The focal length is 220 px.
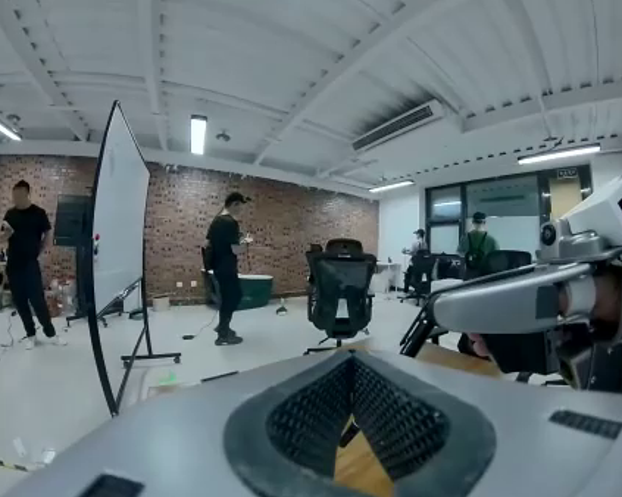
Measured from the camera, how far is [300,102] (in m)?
2.62

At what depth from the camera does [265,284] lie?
4.24 meters

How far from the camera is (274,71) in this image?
6.918 feet

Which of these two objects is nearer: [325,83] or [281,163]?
[325,83]

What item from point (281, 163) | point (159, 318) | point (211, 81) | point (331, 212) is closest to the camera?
point (211, 81)

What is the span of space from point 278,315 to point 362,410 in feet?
12.54

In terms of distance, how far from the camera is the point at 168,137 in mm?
3581

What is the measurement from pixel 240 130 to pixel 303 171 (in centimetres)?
192.9

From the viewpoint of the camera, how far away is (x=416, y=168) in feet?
14.67

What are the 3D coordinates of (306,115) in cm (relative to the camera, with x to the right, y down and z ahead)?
(-10.2, -177.5, 272.7)

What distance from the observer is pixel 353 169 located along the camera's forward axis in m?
4.69

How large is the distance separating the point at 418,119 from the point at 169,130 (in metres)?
3.92

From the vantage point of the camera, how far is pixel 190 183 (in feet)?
13.24

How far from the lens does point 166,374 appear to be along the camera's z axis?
5.751 feet

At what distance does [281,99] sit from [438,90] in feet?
6.57

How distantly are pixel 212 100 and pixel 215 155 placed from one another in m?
1.78

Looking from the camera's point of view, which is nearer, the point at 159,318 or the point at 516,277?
the point at 516,277

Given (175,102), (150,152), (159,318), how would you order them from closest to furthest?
(175,102), (159,318), (150,152)

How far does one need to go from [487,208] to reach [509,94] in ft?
9.81

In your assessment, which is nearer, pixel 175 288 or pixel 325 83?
pixel 325 83

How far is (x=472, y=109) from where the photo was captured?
2.21 m

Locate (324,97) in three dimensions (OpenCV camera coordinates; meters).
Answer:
(0.106, -1.781, 2.332)

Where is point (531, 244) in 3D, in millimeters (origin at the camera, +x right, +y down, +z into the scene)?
(4458, -78, 3203)
